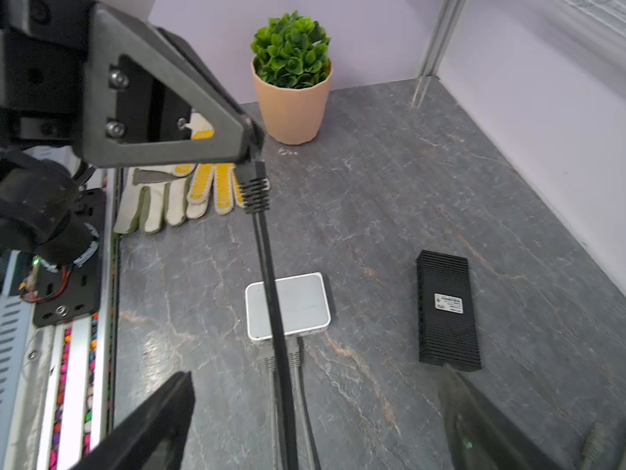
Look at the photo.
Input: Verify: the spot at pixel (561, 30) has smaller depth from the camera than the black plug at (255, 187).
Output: No.
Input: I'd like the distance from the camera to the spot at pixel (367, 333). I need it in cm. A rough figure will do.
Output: ~39 cm.
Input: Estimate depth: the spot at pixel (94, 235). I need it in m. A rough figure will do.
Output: ~0.43 m.
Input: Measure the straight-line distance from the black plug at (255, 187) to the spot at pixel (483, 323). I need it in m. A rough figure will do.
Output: ~0.40 m.
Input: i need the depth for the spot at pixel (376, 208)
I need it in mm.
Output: ~494 mm.
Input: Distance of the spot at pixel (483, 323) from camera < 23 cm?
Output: No.
